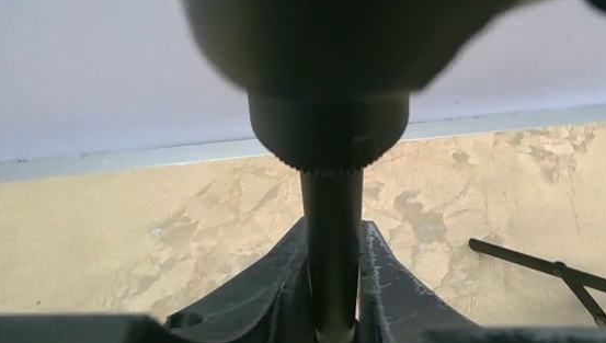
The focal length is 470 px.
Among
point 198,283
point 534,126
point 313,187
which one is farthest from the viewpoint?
point 534,126

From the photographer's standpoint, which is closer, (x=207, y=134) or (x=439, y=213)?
(x=439, y=213)

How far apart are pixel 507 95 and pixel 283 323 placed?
1.275 ft

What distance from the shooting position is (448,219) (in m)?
0.340

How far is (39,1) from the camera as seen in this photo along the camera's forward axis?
0.316 meters

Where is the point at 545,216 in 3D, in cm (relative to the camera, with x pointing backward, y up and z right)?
(-33.5, -3.4, 18.2)

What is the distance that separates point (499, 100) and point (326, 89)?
391 mm

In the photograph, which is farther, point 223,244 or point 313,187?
point 223,244

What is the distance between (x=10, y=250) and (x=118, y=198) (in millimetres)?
75

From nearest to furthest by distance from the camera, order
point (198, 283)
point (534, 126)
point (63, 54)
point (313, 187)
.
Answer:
point (313, 187), point (198, 283), point (63, 54), point (534, 126)

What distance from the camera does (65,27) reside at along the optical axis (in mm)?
332

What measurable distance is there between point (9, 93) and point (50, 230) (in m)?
0.107

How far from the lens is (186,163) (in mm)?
393

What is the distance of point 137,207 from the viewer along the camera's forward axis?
369 mm

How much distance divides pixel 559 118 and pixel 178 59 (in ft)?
1.065

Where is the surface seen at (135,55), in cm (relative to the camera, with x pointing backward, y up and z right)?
(-35.1, 8.4, -11.9)

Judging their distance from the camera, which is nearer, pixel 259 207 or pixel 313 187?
pixel 313 187

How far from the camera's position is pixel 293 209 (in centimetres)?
35.7

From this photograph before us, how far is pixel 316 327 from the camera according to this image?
120 millimetres

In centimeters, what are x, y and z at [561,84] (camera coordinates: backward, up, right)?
(-39.8, 7.8, 23.5)

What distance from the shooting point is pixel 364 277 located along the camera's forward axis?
9.7cm

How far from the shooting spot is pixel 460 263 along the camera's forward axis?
0.318 m

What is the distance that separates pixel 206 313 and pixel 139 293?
0.881ft
